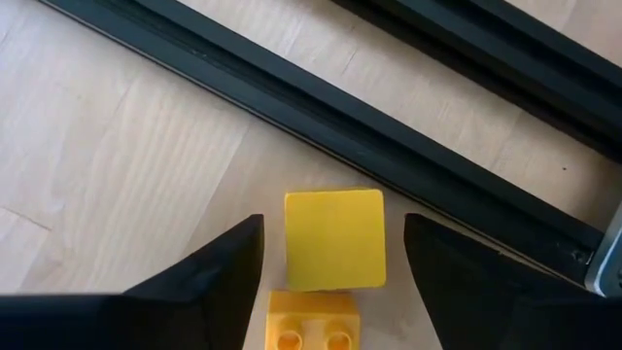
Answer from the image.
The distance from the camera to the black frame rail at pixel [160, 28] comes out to 10.8 cm.
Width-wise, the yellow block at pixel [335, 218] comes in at 2.8 cm.
